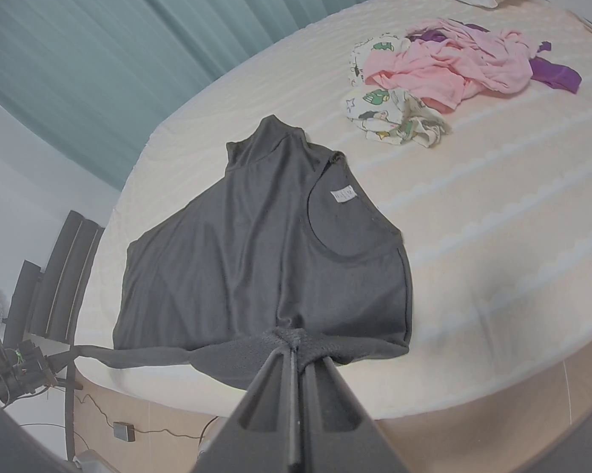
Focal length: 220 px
Tell me the distance from the viewpoint to the spot at [417, 286]. Use centimeters.
21.1 cm
What is the distance between the spot at [246, 297] and the spot at [147, 148], measured point to point (centimeters)?
128.6 cm
What's the z-distance of the spot at [147, 148] from the camera (centimeters)?
109.2 cm
